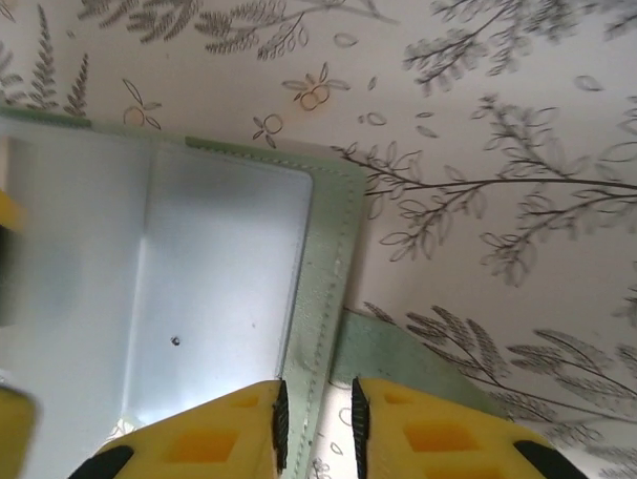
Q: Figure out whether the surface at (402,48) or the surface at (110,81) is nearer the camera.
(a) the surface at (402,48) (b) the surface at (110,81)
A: (a)
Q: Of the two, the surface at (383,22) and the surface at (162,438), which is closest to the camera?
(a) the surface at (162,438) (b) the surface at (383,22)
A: (a)
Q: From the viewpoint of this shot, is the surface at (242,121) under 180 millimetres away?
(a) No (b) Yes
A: (b)
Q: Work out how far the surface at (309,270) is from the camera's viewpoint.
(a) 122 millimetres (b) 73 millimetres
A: (a)
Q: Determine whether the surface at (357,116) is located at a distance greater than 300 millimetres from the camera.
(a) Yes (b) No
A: (b)
